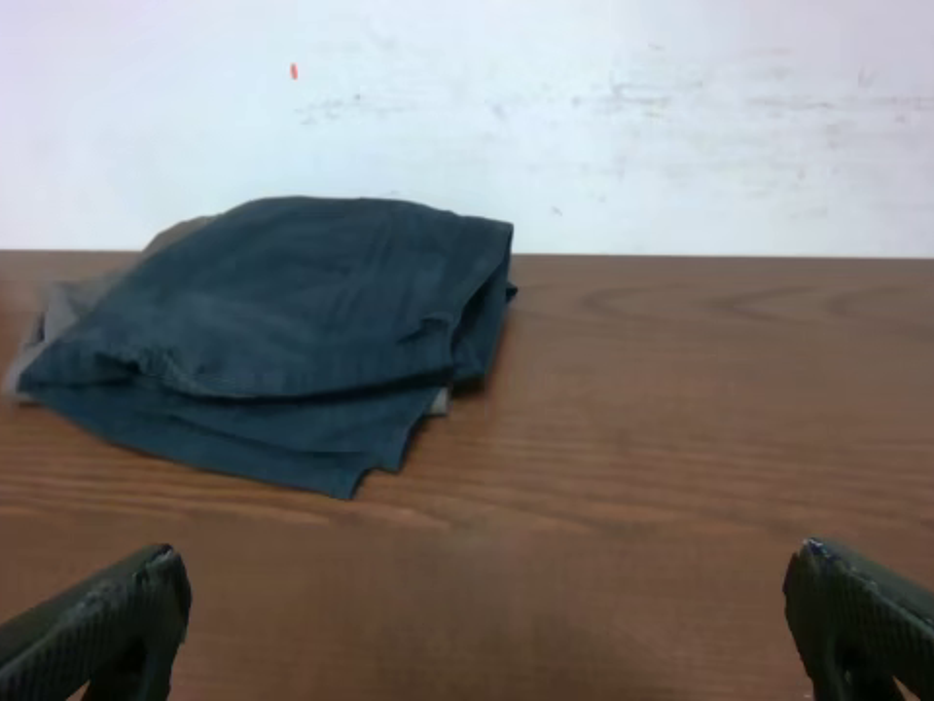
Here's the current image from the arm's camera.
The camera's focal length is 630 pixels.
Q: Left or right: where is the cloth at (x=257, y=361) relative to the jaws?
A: Left, no doubt.
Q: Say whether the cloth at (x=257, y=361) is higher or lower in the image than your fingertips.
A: The cloth at (x=257, y=361) is higher in the image.
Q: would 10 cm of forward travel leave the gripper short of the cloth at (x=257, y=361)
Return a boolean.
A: true
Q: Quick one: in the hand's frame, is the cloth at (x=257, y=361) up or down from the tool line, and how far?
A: Move 9.1 cm down.
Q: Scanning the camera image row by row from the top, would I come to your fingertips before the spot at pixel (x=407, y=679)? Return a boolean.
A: True.
